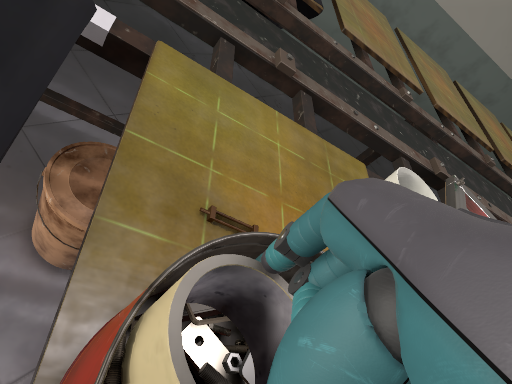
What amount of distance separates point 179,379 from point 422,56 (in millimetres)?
1873

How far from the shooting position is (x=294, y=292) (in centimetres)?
15.9

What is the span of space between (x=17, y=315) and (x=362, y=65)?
120.9 centimetres

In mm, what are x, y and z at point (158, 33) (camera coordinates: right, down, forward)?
(-604, -982, 2232)

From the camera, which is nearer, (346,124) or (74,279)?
(74,279)

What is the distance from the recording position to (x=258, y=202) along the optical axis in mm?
416

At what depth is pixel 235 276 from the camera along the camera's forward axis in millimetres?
187

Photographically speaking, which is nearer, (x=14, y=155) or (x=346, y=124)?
(x=346, y=124)

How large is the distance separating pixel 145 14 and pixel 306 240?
8.194 ft

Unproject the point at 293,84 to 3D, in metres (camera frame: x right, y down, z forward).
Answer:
(0.072, -0.206, 0.691)

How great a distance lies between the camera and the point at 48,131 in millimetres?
1412

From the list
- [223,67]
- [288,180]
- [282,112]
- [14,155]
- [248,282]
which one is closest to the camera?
[248,282]

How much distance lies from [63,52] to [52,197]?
685mm

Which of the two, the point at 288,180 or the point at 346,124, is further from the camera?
the point at 346,124

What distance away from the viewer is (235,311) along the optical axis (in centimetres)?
20.8

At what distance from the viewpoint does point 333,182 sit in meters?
0.55

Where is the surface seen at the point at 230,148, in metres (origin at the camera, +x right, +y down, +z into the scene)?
(-0.031, -0.053, 0.439)

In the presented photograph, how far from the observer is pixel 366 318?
0.08m

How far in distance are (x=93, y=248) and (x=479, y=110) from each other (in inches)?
80.92

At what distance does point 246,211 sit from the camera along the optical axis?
0.40 meters

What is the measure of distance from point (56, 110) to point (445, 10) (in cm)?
237.9

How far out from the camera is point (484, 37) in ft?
8.13

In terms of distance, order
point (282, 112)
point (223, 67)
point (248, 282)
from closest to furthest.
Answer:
point (248, 282)
point (223, 67)
point (282, 112)
